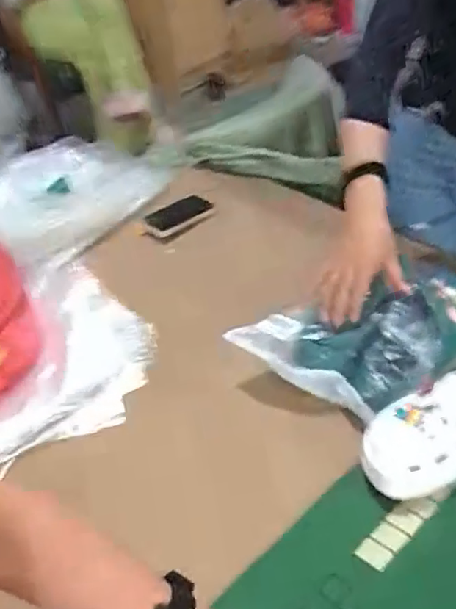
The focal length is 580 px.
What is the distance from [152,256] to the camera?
111.9 centimetres

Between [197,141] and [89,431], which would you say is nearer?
[89,431]

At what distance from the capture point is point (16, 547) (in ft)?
1.086

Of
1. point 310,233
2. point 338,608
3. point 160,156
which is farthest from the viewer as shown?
point 160,156

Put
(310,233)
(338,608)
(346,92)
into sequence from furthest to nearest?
(346,92) → (310,233) → (338,608)

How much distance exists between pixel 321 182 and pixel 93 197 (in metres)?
0.489

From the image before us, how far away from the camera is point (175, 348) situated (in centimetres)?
110.3

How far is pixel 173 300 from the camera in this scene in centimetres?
109.8

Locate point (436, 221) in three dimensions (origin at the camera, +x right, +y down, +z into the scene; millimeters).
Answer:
(395, -144, 1137)

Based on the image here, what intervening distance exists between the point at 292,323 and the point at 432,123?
478 mm

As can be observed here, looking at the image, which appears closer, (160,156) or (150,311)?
(150,311)

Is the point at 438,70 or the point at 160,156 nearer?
the point at 438,70

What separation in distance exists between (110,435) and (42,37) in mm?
2227

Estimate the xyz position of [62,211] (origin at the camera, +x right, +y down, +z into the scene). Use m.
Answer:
(-0.333, -0.169, 1.222)

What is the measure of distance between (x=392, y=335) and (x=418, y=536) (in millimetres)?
271

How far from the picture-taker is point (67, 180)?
49.74 inches

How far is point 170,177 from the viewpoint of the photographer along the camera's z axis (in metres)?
1.309

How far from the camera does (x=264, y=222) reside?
107.7cm

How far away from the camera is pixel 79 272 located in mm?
1037

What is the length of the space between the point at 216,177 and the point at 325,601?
93.0 centimetres

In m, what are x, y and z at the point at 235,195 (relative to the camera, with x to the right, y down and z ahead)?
(0.015, -0.208, 1.252)

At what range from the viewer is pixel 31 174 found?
1.280 metres

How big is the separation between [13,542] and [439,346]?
63.1 cm
